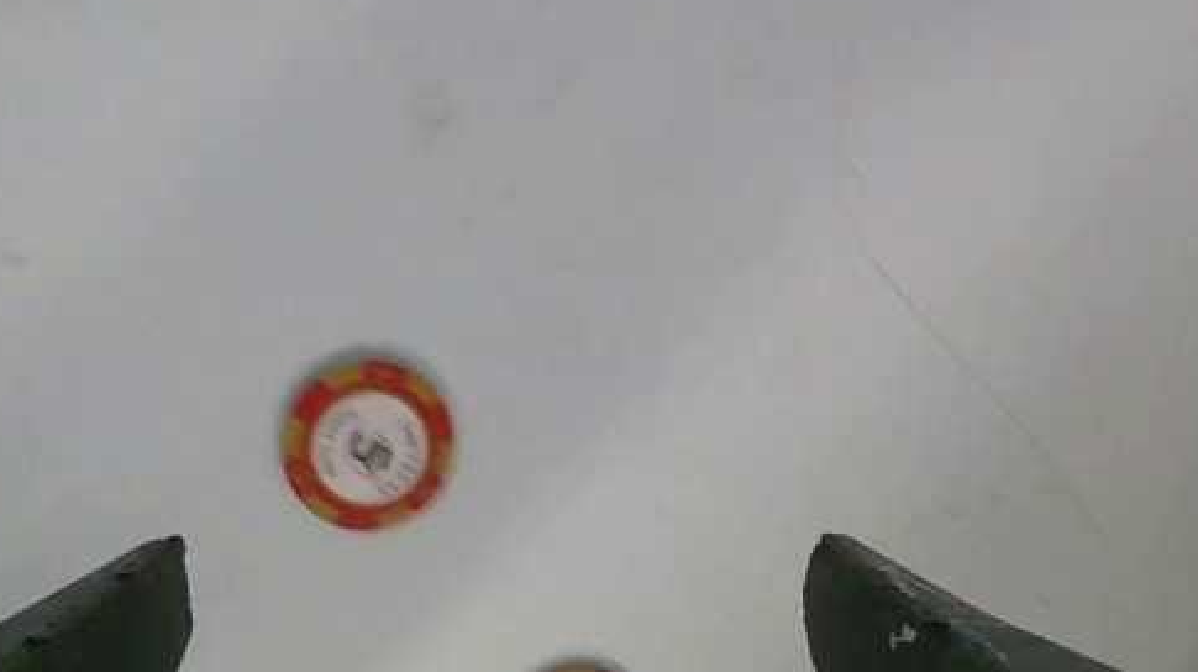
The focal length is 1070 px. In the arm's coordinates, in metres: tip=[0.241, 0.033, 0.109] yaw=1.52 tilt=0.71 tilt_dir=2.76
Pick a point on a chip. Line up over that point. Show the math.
Chip: pixel (369, 421)
Spot straight below the gripper: (379, 433)
Gap right in the image ~ -0.002 m
Gap up in the image ~ 0.003 m
Image right, in the arm's axes = (cos(yaw), sin(yaw)) = (cos(1.52), sin(1.52)) = (0.051, 0.999)
Image up, in the arm's axes = (-sin(yaw), cos(yaw)) = (-0.999, 0.051)
Move = gap right * image right + gap up * image up = -0.002 * (0.051, 0.999) + 0.003 * (-0.999, 0.051) = (-0.003, -0.002) m
Target = tip + move = (0.241, 0.033) + (-0.003, -0.002) = (0.238, 0.031) m
Distance to move = sqrt((-0.003)**2 + (-0.002)**2) = 0.004 m
Lined up already (within 0.02 m)? 0.004 < 0.02, so yes
